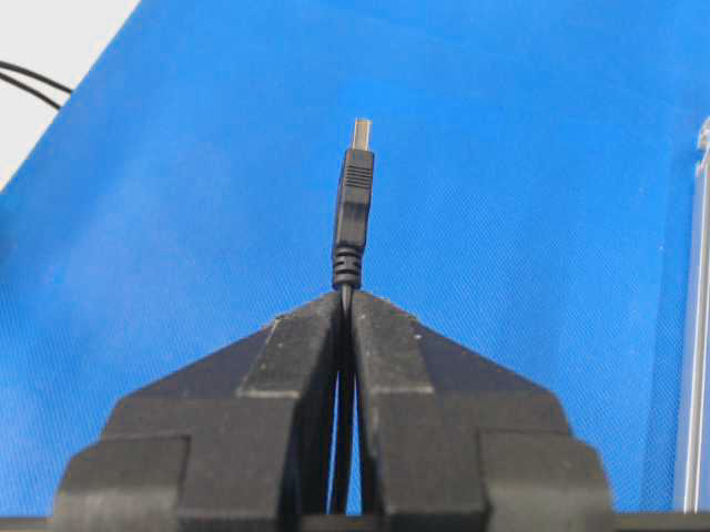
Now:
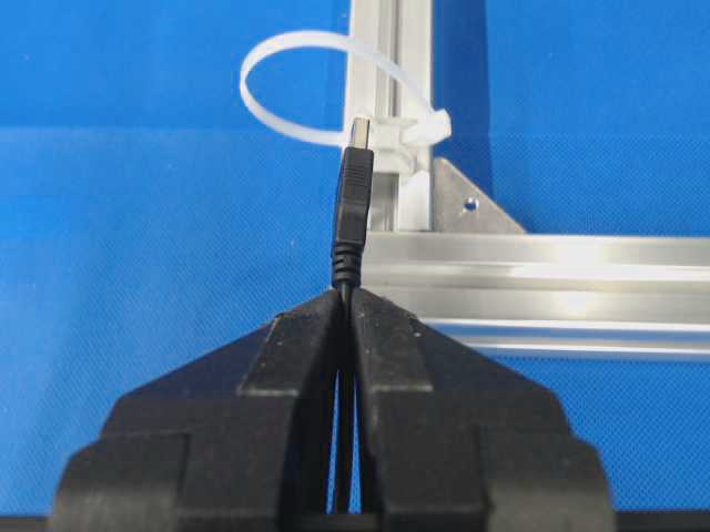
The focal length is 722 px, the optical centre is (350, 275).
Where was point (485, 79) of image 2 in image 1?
out of view
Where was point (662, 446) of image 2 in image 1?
out of view
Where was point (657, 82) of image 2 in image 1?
out of view
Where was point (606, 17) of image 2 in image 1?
out of view
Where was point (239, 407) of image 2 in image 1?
on the gripper
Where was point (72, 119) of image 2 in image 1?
out of view
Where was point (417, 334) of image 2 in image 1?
on the gripper
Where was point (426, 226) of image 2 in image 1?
out of view
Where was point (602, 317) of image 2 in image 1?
out of view
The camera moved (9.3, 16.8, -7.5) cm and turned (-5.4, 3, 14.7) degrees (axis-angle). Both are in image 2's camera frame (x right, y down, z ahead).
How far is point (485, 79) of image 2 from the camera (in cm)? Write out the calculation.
Same point in image 1: out of view, so can't triangulate
Depth ≈ 27.2 cm
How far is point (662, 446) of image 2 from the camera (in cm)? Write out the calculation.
Same point in image 1: out of view, so can't triangulate
Depth ≈ 20.9 cm
